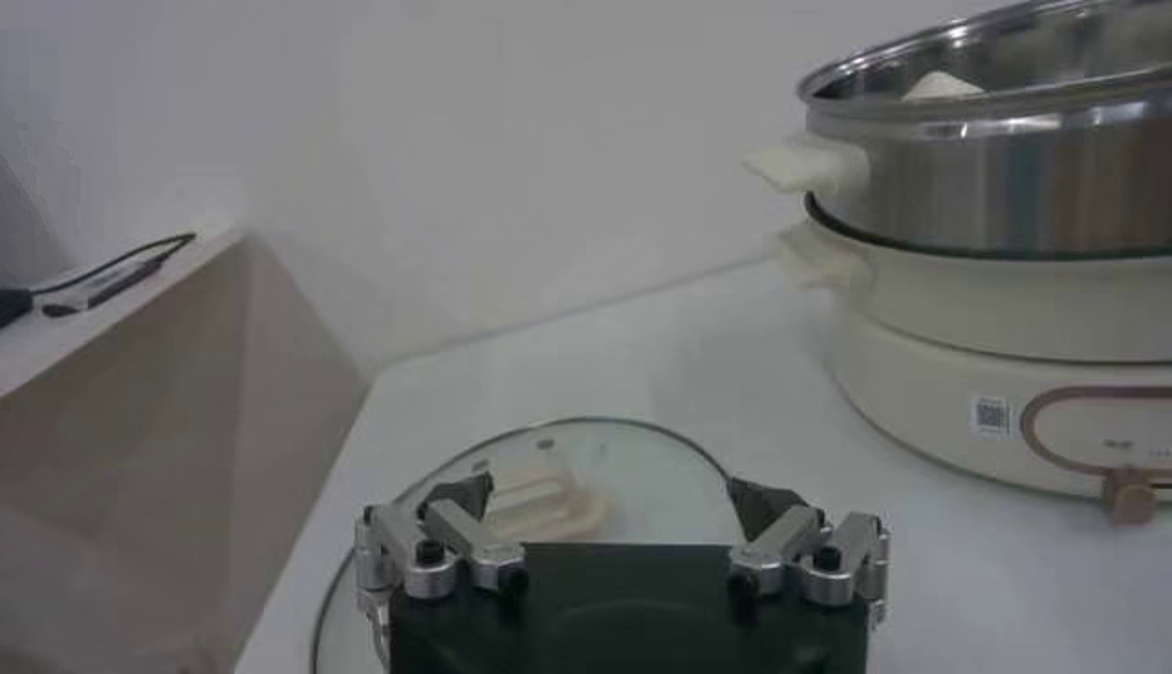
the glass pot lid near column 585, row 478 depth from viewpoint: 44.6 cm.
